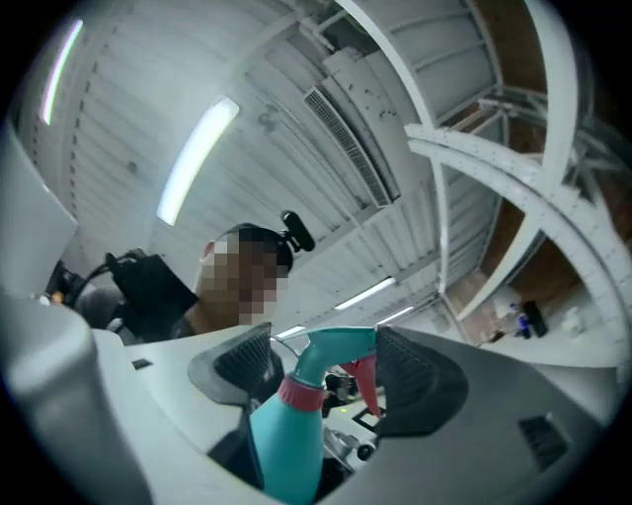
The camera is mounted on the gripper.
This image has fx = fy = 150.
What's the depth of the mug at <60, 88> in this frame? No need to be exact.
I can't see the mug here.

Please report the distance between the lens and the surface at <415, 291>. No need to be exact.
approx. 4.2 m

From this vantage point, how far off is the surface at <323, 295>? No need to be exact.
approx. 3.2 m

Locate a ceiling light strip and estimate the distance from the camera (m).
<197, 148>, 0.7 m

